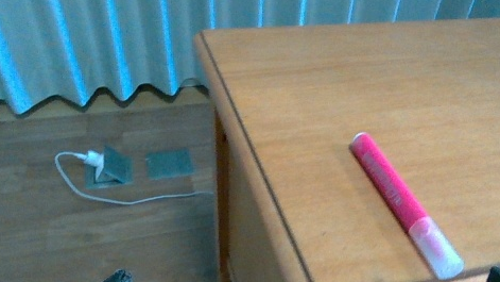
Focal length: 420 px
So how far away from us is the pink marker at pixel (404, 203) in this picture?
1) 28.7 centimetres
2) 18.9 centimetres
1)
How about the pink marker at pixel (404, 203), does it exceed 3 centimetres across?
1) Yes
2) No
2)
